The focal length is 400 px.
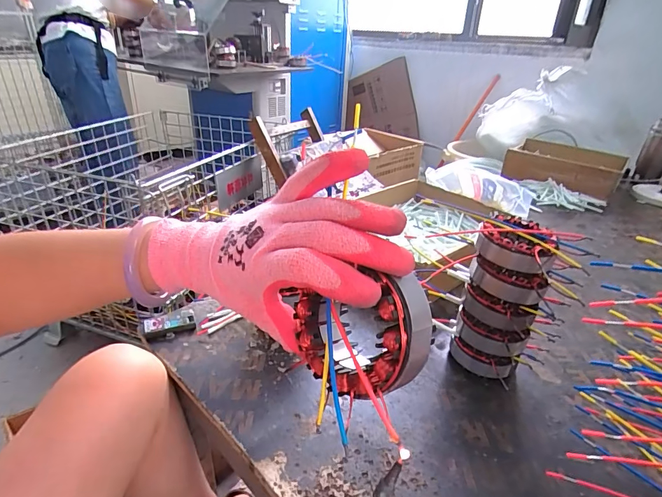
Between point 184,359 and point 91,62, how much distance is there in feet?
5.350

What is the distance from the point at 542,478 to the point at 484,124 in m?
1.374

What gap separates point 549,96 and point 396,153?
0.595 m

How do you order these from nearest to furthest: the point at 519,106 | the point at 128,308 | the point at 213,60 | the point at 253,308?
the point at 253,308 → the point at 128,308 → the point at 519,106 → the point at 213,60

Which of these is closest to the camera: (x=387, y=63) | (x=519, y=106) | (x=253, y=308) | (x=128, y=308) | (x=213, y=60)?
(x=253, y=308)

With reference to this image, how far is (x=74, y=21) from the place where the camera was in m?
1.574

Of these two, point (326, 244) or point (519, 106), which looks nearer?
point (326, 244)

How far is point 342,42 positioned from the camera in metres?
2.346

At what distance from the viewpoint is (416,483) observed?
0.392 m

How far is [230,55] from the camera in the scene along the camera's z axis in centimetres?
170.8

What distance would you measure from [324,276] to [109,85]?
185.6 centimetres

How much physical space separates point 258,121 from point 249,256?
45.06 inches

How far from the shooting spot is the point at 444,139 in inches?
93.85

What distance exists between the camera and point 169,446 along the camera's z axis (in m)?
0.490

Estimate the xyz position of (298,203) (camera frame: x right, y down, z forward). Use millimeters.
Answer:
(-20, -27, 238)

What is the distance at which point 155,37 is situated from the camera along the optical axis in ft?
6.837

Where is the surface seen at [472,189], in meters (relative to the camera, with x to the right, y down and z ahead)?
(0.310, -0.129, 0.871)

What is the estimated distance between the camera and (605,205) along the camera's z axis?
1.059 m

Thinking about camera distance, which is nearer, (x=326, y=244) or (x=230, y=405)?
(x=326, y=244)

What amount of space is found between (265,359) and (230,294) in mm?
288

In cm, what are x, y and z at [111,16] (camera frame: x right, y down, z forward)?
(-104.5, -110.5, 189.4)

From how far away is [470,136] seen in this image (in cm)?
192.4

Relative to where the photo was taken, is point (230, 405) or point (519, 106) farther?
point (519, 106)
